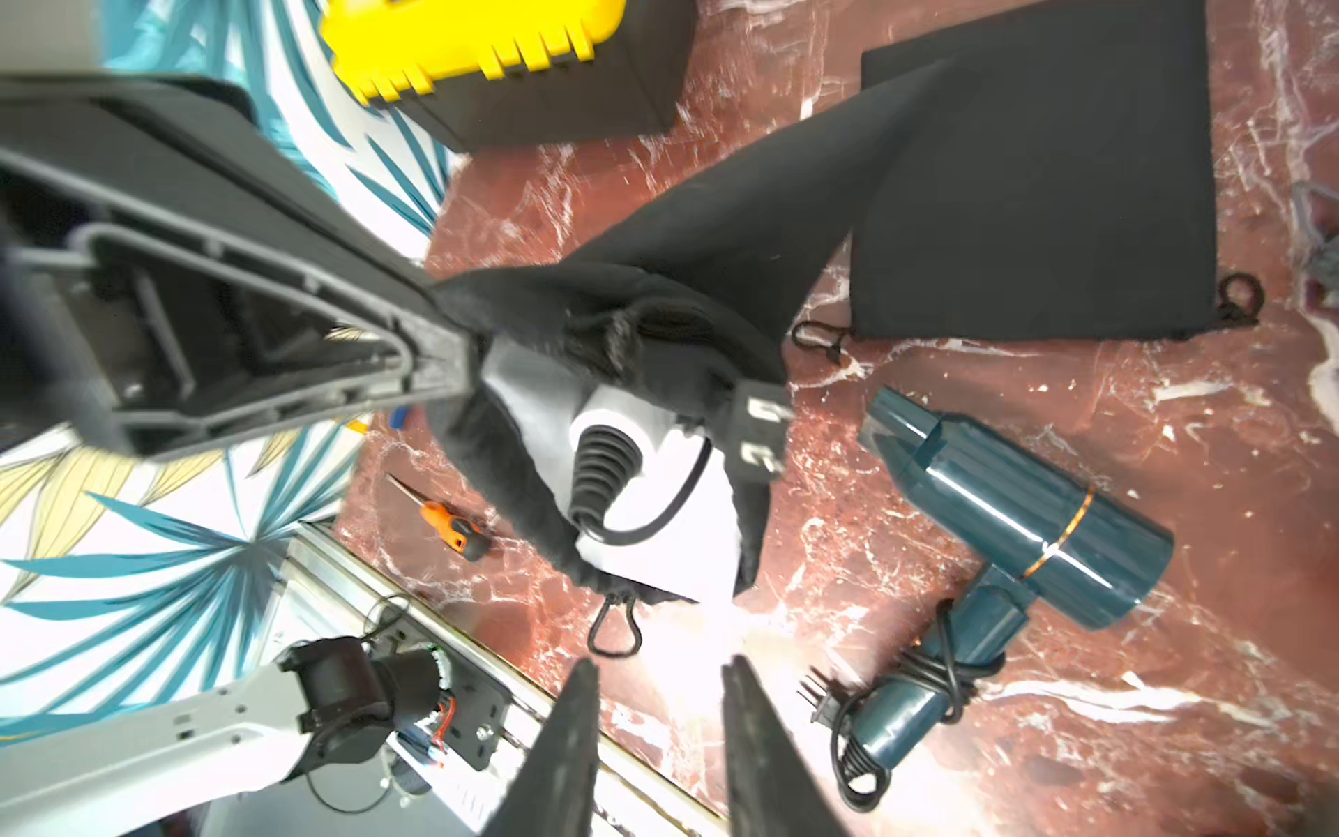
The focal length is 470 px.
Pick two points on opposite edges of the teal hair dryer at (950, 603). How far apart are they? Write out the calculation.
Physical size ≈ 23.1 cm
Endpoints: (842, 794), (1035, 456)
Apparent size = √((1035 - 842)² + (794 - 456)²) = 389 px
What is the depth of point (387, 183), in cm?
63.9
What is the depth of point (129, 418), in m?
0.097
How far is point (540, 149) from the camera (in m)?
0.573
